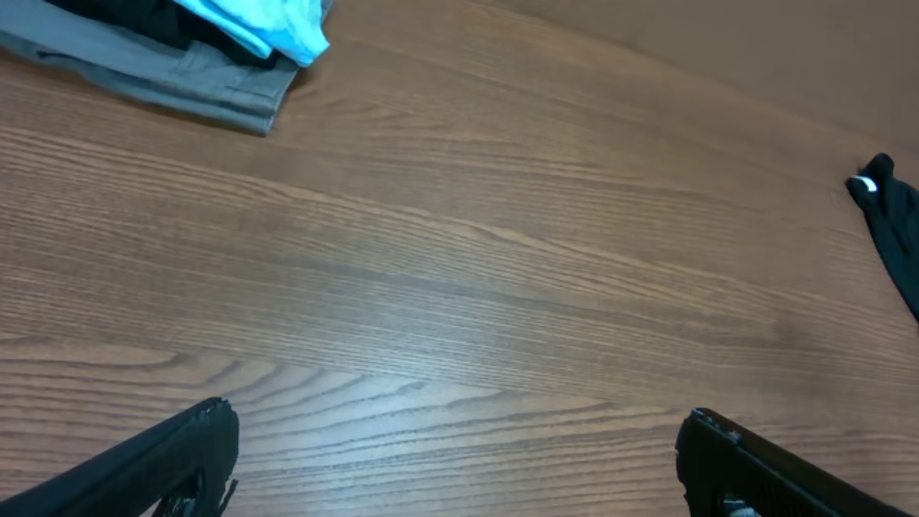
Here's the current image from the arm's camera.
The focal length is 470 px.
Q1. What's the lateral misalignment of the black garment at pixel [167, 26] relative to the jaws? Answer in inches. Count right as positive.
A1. -9.4

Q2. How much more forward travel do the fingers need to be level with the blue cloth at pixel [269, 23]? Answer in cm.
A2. 37.7

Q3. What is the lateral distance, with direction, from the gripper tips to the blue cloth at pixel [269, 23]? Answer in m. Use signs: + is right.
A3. -0.166

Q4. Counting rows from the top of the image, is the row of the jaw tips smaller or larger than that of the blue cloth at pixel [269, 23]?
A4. larger

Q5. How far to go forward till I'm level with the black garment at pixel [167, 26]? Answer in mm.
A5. 348

